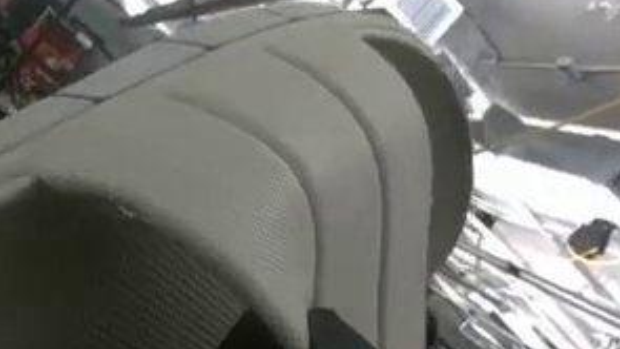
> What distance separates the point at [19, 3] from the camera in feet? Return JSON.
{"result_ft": 13.2}
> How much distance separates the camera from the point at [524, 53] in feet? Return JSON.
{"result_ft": 15.1}
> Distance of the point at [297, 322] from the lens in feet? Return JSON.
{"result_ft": 0.3}
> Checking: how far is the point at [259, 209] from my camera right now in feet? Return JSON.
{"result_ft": 0.3}
